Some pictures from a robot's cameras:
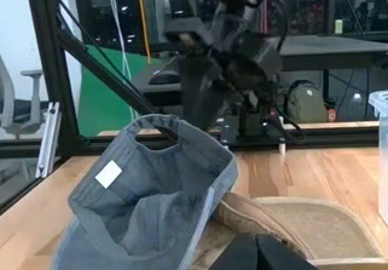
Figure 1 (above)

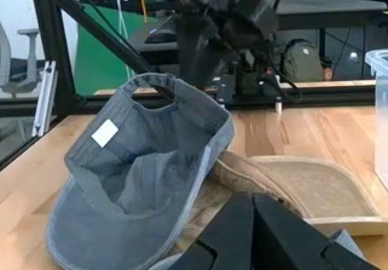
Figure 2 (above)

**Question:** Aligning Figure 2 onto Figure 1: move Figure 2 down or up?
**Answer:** down

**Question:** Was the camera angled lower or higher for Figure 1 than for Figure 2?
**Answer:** higher

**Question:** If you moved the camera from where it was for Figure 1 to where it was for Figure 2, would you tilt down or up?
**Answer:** down

